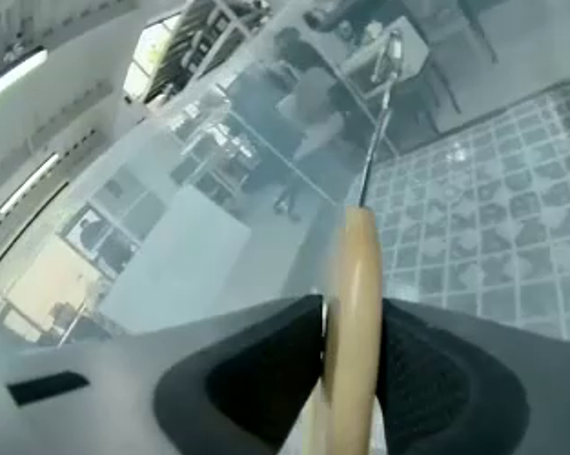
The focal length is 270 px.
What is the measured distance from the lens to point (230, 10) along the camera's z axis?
1700 millimetres

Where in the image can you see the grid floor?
[530,193]

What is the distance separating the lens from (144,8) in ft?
8.470

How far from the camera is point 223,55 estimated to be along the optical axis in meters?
2.347

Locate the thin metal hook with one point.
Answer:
[370,161]

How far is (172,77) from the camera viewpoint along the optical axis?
268.4 centimetres

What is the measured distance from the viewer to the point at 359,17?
0.907 ft
